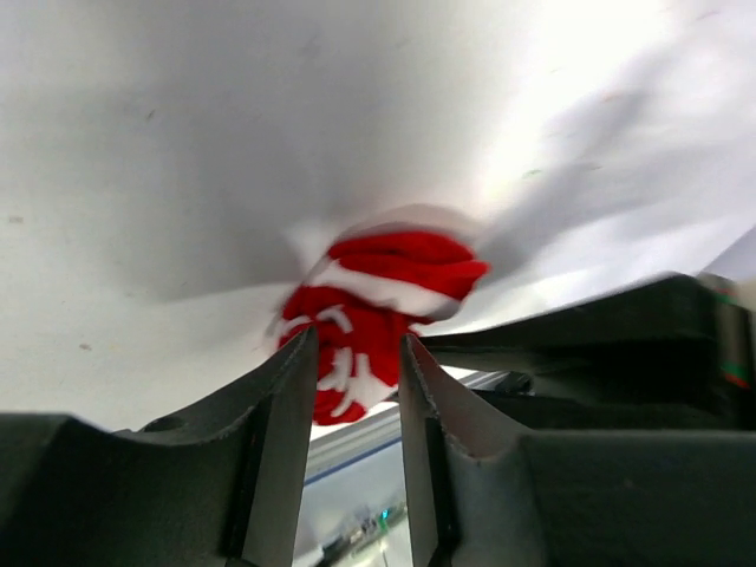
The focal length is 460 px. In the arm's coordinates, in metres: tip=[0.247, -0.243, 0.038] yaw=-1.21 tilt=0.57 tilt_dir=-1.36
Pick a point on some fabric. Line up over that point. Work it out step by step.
Fabric: at (376, 286)
Going straight down, the gripper lands at: (313, 273)
Offset right in the image ≈ 0.021 m
Offset up in the image ≈ -0.014 m
Image right, in the arm's axes = (cos(yaw), sin(yaw)) = (cos(-1.21), sin(-1.21)) = (0.353, -0.936)
Image up, in the arm's axes = (-sin(yaw), cos(yaw)) = (0.936, 0.353)
Move = offset right × image right + offset up × image up = 0.021 × (0.353, -0.936) + (-0.014) × (0.936, 0.353) = (-0.006, -0.025) m
New position = tip + move = (0.247, -0.243) + (-0.006, -0.025) = (0.241, -0.268) m
Distance to move = √((-0.006)² + (-0.025)²) = 0.026 m
Lined up before moving (within 0.02 m)? 0.026 ≥ 0.02, so no
